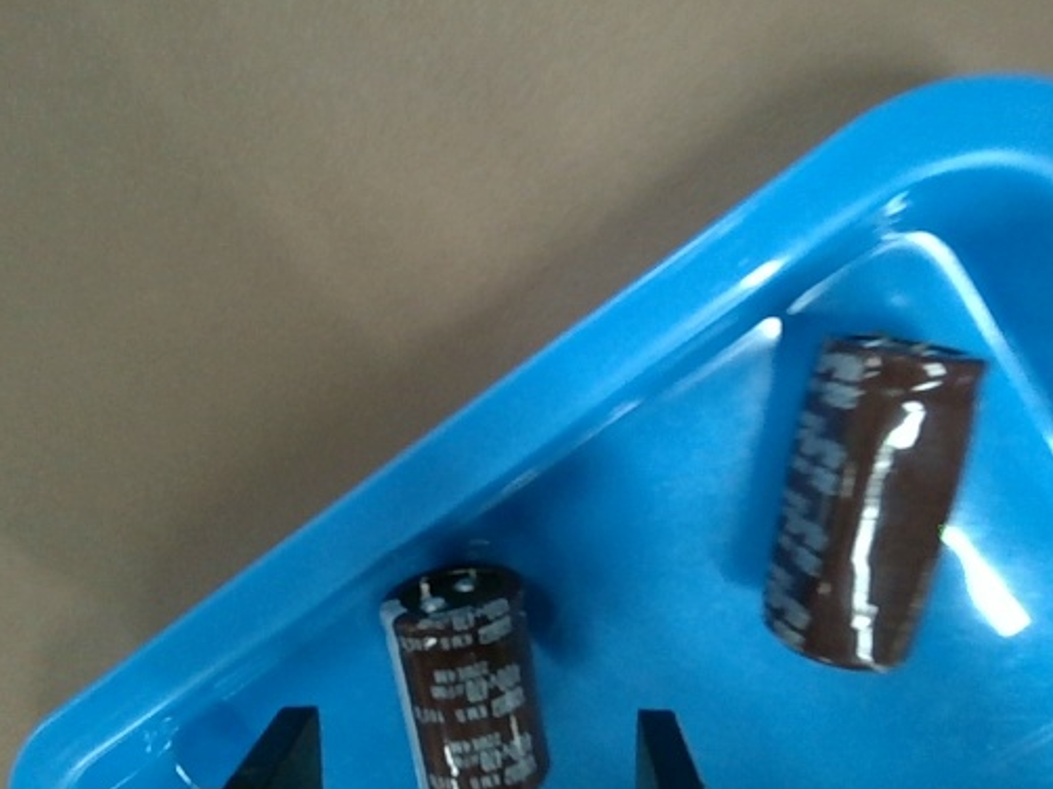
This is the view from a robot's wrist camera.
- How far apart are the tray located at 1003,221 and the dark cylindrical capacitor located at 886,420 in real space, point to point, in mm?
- roughly 41 mm
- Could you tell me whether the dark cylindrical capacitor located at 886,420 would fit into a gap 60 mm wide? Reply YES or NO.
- YES
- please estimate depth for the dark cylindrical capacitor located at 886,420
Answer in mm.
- roughly 142 mm
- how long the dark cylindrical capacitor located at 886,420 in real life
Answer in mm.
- roughly 63 mm
